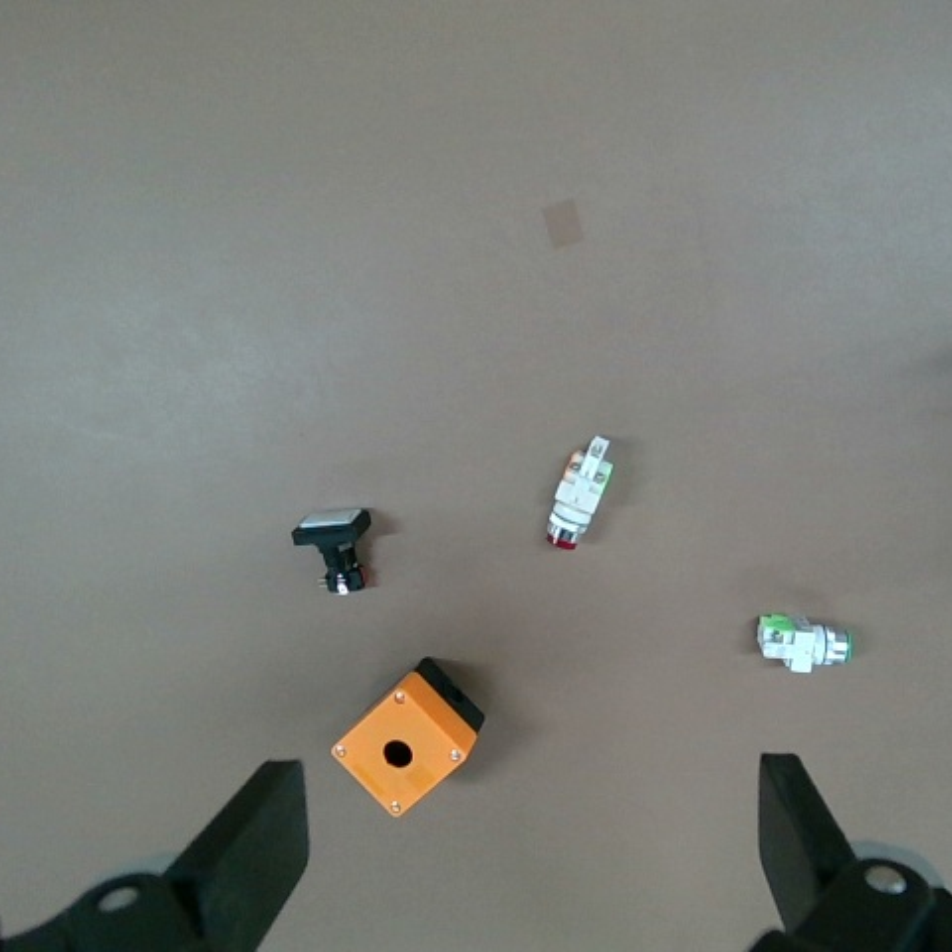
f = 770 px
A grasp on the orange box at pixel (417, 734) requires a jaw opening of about 10 cm.
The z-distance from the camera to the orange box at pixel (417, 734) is 55 cm.
